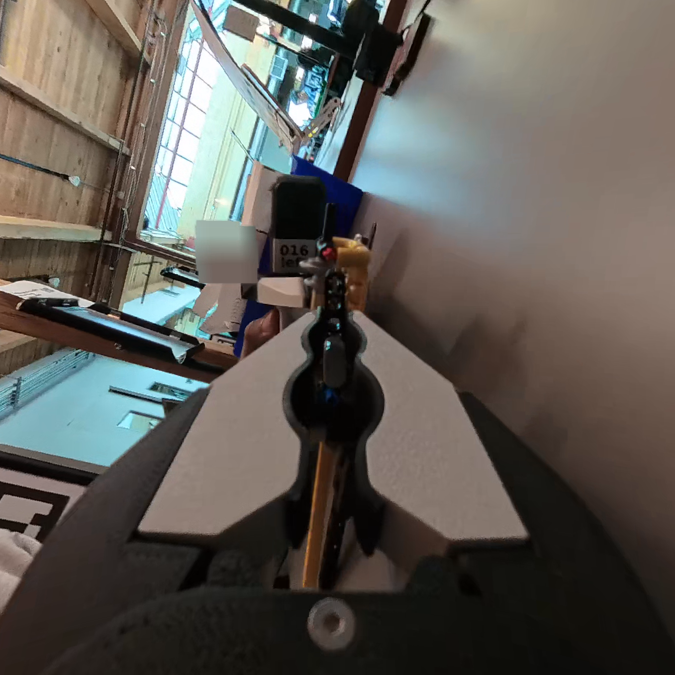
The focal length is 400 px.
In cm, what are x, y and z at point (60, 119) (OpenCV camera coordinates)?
(-303.5, -238.0, 444.7)

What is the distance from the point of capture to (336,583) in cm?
22.7

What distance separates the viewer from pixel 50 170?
4496 millimetres

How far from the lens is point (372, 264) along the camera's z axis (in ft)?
1.248

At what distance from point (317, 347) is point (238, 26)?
5.093 m

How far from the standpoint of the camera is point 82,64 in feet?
14.981

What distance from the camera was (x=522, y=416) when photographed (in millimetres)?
127

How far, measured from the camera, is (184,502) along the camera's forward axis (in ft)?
0.223

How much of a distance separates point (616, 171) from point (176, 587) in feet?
0.496

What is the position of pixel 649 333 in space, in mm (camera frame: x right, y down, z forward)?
(74, -1, 95)

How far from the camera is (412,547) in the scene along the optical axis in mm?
68

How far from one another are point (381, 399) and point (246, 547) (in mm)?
43

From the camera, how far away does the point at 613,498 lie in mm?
91

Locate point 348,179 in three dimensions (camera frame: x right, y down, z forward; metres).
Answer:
(0.021, -0.295, 0.760)

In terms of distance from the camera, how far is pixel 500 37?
245 mm
